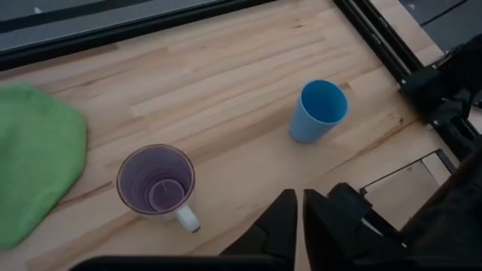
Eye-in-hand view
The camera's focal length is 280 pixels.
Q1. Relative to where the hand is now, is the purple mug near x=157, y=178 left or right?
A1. left

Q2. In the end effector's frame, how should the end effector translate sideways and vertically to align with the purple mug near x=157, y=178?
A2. left 0.176 m, down 0.104 m

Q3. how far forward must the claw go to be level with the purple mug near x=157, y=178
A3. 0.254 m

